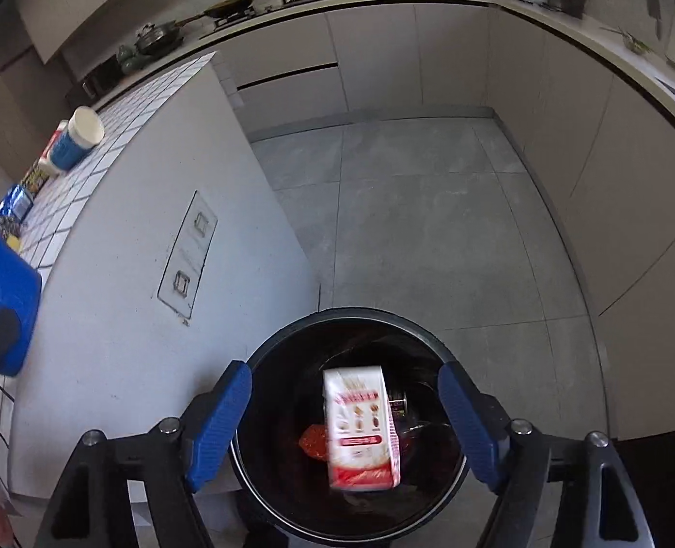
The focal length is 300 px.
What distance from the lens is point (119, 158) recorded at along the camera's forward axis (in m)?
0.233

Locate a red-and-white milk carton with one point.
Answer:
(358,429)

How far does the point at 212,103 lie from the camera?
425 mm

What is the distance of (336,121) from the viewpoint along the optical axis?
5.397 ft

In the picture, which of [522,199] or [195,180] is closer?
[195,180]

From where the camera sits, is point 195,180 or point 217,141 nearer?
point 195,180

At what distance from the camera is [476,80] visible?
50.29 inches

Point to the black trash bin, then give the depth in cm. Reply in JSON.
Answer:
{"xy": [268, 498], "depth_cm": 22.1}

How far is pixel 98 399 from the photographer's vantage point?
19.6 cm

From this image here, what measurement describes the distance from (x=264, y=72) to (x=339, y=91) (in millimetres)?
435

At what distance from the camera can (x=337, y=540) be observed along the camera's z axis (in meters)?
0.181

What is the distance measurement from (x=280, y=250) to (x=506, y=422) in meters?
0.718

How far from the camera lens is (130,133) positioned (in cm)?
25.6

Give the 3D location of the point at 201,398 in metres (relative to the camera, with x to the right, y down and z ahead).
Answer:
(-0.045, 0.041, 0.085)

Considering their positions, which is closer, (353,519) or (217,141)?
(353,519)

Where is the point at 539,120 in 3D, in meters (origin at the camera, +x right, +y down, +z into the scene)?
(0.853, -0.672, 0.931)

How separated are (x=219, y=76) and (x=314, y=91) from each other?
4.026 ft

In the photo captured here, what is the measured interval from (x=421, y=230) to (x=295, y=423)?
95.3 centimetres

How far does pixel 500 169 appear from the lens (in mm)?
1254
